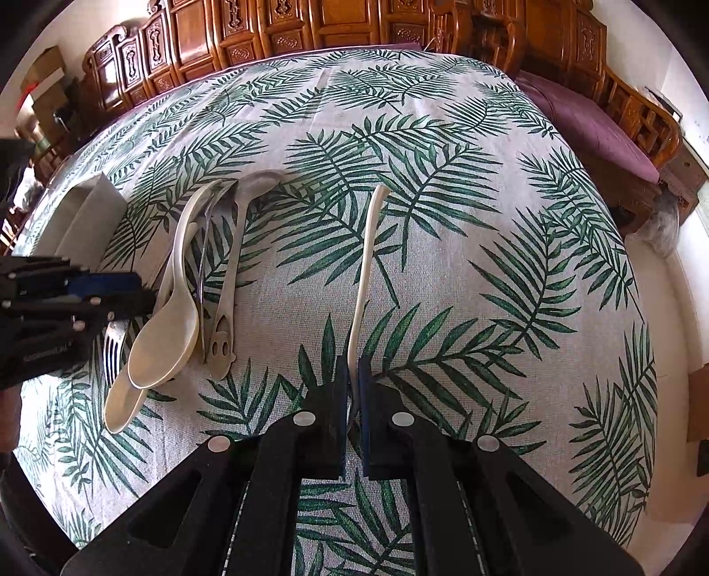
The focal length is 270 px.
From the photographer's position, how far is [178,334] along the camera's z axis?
0.132 meters

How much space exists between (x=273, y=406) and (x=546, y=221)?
0.713 feet

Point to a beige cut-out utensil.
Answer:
(227, 310)

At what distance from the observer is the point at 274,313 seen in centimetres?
14.5

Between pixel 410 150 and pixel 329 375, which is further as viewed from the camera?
pixel 410 150

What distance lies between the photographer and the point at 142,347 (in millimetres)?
126

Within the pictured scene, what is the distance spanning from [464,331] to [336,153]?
167 mm

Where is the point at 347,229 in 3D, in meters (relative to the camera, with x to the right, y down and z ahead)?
(-0.003, -0.043, 0.166)

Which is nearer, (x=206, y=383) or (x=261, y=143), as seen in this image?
(x=206, y=383)

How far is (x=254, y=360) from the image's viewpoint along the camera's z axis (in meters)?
0.135

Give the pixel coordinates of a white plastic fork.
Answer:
[368, 265]

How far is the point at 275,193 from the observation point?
0.609 feet

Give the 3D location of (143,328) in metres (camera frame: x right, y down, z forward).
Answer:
(-0.132, 0.019, 0.134)

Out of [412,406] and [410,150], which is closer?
[412,406]

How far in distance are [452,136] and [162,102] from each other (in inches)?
25.07

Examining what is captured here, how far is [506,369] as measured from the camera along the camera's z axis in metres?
0.122

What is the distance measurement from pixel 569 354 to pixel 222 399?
197 millimetres

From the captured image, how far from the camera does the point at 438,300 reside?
0.463 feet

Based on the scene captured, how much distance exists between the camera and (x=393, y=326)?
0.451ft
